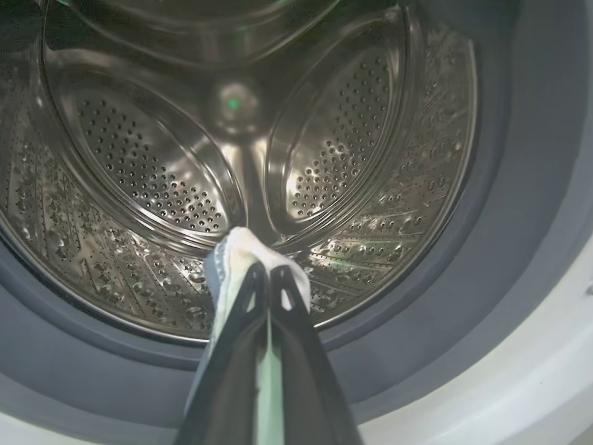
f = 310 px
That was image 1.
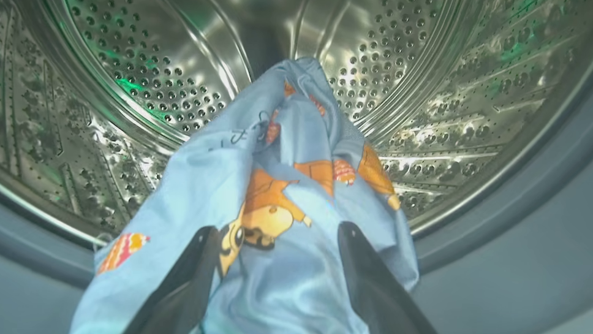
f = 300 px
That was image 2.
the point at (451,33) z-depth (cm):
36
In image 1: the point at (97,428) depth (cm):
16
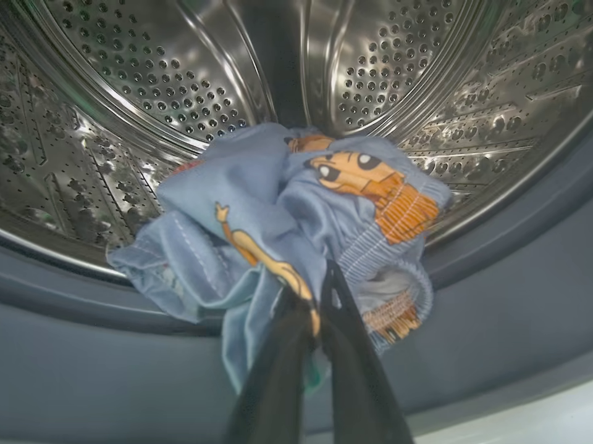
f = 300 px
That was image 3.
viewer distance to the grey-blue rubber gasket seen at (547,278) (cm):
12
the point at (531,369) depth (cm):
10
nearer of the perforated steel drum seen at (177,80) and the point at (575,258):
point at (575,258)
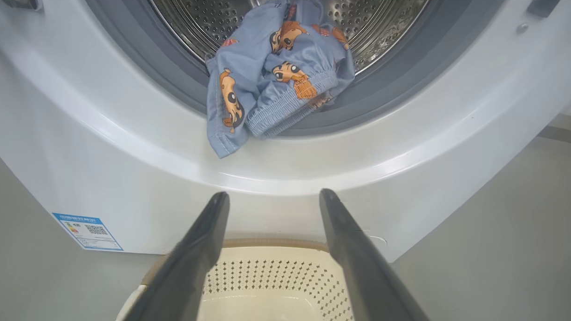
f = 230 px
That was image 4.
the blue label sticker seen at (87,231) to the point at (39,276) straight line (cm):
15
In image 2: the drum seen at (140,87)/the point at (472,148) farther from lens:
drum seen at (140,87)
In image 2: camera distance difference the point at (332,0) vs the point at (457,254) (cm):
19
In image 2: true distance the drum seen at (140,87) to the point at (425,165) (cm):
35
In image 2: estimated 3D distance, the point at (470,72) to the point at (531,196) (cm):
22
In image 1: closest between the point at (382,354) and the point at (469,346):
point at (469,346)
